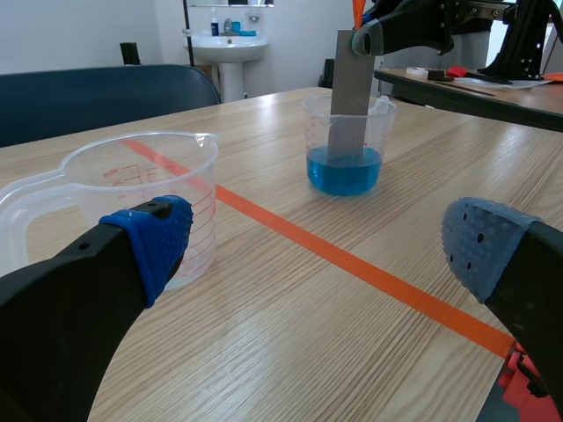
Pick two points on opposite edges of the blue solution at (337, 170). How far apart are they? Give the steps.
True span ≈ 7.4 cm
Opposite edges: (307, 170), (378, 172)
Span in pixels = sqrt((378 - 307)^2 + (172 - 170)^2) = 71 px
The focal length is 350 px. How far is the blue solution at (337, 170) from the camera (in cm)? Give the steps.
Distance from the camera = focal length * true span / span in pixels = 350 * 7.4 / 71 = 36.5 cm
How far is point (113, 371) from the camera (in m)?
0.180
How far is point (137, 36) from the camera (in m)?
2.150
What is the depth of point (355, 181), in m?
0.350
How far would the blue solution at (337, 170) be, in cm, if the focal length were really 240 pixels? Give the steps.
Distance from the camera = focal length * true span / span in pixels = 240 * 7.4 / 71 = 25.0 cm
